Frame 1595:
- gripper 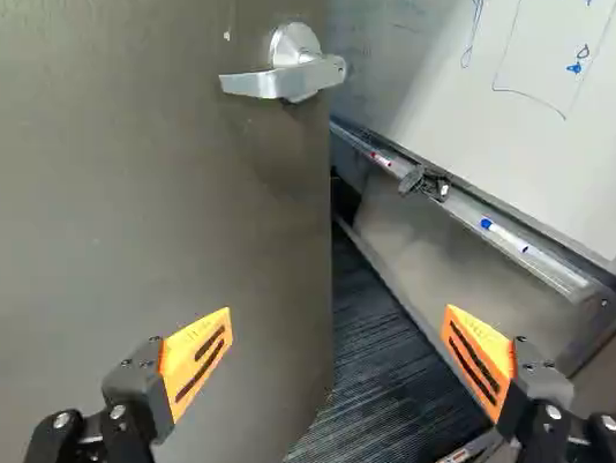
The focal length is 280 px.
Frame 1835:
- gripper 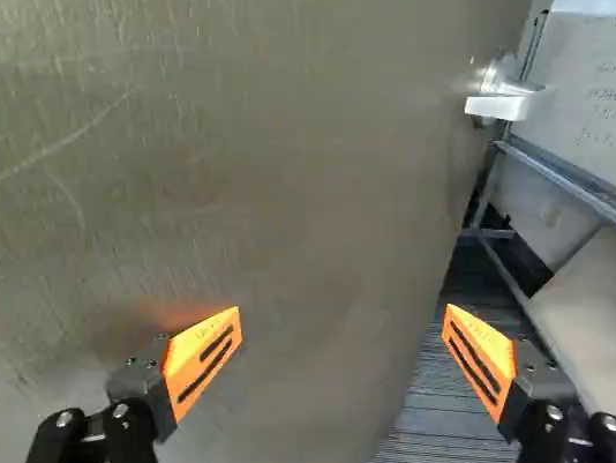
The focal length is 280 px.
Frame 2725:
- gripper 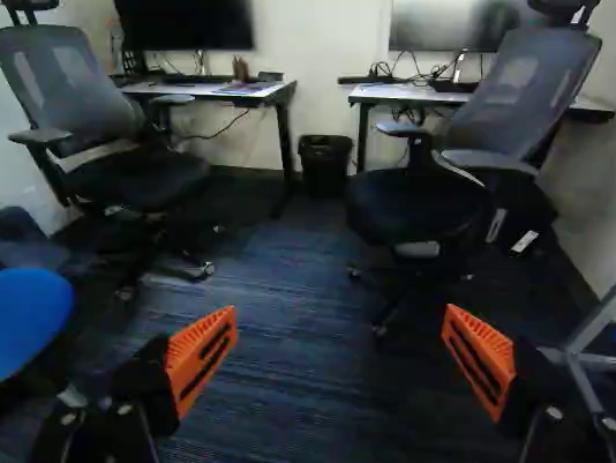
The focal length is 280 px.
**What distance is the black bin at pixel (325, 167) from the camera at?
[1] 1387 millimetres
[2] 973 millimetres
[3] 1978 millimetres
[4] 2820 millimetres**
[3]

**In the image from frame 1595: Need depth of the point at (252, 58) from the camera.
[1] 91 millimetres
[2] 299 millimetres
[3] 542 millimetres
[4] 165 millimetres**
[2]

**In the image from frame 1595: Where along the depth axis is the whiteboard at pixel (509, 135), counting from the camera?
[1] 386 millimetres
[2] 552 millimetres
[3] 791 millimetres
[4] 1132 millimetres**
[2]

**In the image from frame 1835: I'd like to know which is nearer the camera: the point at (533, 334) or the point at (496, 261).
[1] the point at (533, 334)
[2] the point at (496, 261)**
[1]

